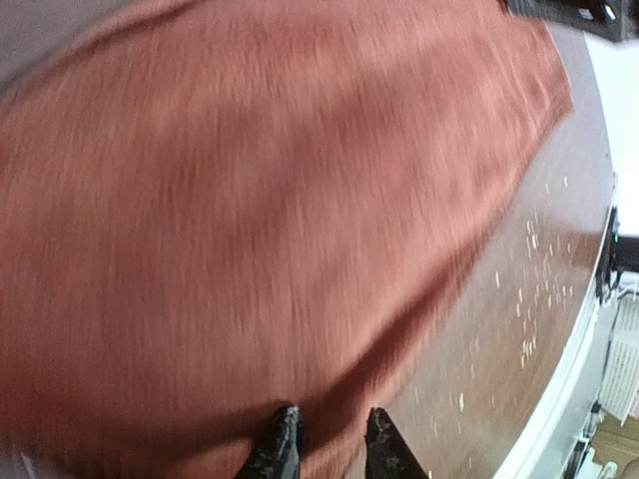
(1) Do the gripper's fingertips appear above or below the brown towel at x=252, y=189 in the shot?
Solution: below
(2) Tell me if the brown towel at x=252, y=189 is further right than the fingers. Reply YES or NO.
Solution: NO
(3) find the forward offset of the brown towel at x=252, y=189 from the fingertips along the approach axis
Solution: 2.4 centimeters
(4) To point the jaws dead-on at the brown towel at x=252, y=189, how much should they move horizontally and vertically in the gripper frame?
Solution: 2.2 centimeters left; 6.5 centimeters up
